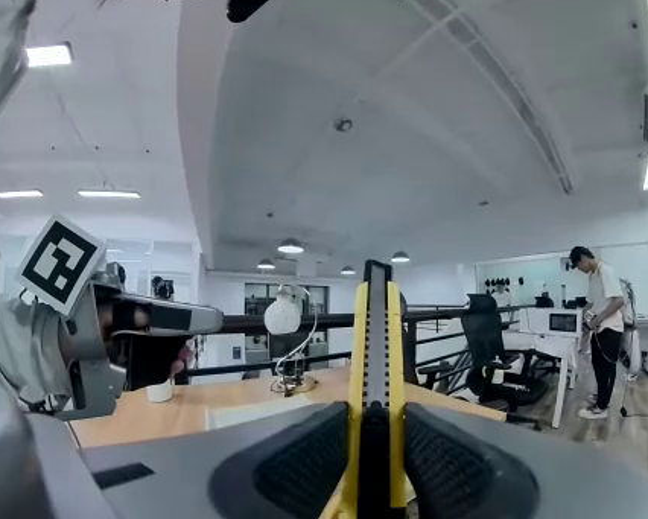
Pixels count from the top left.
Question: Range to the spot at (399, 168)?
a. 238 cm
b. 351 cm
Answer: b

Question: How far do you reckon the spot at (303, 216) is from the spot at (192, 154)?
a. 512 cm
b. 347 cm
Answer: b

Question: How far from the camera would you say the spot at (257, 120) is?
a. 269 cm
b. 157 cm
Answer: a

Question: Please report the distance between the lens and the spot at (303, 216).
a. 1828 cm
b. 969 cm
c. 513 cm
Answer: c

